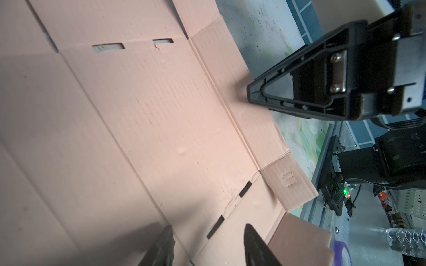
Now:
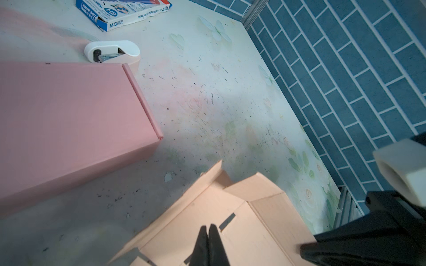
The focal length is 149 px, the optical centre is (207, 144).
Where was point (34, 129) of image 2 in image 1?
out of view
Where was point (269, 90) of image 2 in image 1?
out of view
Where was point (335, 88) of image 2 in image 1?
out of view
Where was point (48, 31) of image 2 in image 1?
out of view
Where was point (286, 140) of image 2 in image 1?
[282, 34]
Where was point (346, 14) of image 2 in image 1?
out of view
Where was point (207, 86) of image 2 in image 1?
out of view
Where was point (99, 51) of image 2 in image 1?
out of view
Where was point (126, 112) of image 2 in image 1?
out of view
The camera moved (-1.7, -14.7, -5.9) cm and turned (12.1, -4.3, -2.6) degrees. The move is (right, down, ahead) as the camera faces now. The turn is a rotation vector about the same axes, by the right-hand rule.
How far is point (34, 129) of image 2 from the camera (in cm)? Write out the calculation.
Same point in image 1: out of view, so can't triangulate
Estimated depth ≈ 11.7 cm
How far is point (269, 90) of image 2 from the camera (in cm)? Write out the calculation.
Same point in image 1: out of view, so can't triangulate
Estimated depth ≈ 51.1 cm
